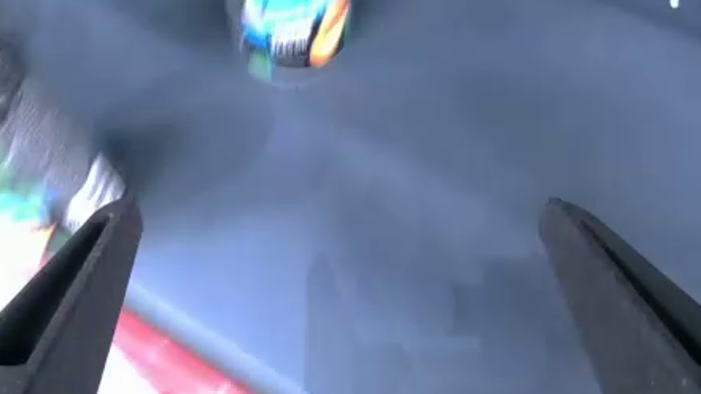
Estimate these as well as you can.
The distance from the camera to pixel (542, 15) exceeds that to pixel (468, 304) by 8.0 cm.
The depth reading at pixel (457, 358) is 23.8 cm.
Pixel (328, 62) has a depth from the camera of 30.3 cm.
